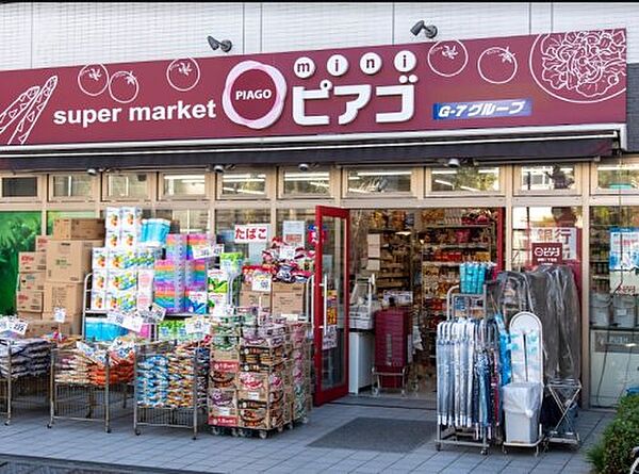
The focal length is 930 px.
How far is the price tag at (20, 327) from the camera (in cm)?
1120.3
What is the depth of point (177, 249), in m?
12.773
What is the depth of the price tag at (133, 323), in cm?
1093.0
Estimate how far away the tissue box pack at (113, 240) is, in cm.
1314.8
